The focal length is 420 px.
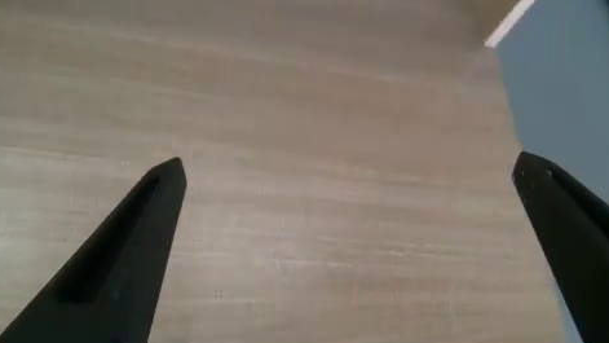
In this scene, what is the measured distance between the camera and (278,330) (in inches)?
11.34

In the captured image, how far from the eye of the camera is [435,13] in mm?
495

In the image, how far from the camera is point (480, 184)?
0.40 metres

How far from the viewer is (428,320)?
0.32 meters

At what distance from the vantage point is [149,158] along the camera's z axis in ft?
1.04

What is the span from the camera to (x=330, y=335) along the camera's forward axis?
296 millimetres
